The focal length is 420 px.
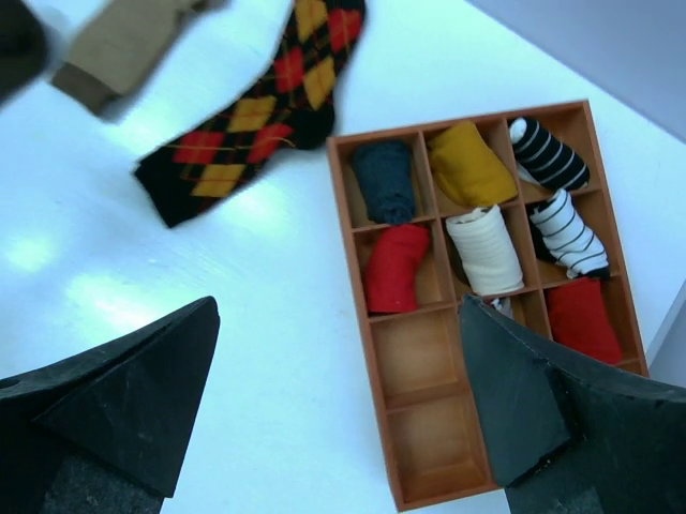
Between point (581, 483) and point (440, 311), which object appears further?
point (440, 311)

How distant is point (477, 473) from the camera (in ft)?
1.327

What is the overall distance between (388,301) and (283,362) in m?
0.128

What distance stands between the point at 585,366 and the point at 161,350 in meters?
0.098

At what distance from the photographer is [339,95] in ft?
1.454

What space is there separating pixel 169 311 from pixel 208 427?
0.122m

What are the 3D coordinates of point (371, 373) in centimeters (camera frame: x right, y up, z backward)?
(1.8, -10.8, -38.5)

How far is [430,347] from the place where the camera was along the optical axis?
430 mm

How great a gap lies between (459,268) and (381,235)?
0.291ft

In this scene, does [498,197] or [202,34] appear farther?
[202,34]

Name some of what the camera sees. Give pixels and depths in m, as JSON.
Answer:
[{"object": "brown wooden compartment tray", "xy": [348, 230], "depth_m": 0.389}, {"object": "black argyle sock", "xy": [257, 111], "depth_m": 0.425}]

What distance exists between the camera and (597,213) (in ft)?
1.365

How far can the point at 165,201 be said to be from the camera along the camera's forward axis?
0.418 m

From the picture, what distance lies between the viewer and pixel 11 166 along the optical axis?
1.364 ft

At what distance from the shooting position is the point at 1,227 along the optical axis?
41.2 cm

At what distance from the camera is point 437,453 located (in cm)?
42.6

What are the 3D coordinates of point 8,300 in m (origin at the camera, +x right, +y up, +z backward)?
(-0.338, -0.045, -0.408)

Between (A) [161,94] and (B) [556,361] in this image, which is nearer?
(B) [556,361]
